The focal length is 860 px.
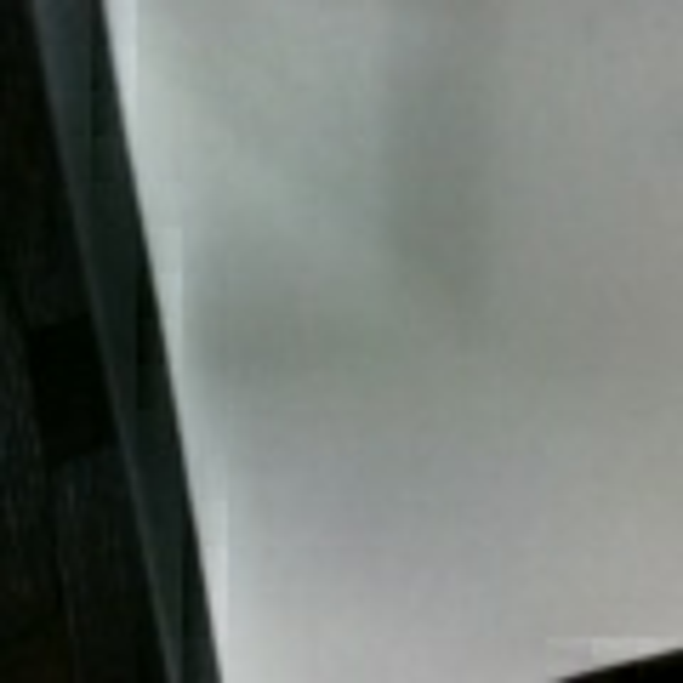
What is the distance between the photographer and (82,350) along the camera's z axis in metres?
0.15

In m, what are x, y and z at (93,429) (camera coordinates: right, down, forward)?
(-0.051, 0.011, 0.161)

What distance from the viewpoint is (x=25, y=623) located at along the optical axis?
16.8cm

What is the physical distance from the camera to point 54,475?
15.8 cm

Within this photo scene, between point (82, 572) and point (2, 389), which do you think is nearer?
point (2, 389)

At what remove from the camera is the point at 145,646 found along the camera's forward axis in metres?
0.19

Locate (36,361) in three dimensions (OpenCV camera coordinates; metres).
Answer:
(-0.056, -0.001, 0.147)

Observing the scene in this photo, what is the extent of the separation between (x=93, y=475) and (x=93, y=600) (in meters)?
0.03

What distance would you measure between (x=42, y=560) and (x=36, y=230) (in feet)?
0.21

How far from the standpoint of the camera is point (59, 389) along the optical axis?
15.2 centimetres

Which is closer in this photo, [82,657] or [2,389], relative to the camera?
[2,389]

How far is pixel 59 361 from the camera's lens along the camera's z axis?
150mm

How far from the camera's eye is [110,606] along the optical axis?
0.18 m

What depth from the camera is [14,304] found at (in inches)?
5.50

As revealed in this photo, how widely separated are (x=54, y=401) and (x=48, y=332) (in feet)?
0.04

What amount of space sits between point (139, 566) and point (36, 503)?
0.03 m

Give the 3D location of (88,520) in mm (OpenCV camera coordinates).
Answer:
(-54, 29, 168)

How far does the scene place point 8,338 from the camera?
141 millimetres

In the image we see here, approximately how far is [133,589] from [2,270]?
0.08 metres
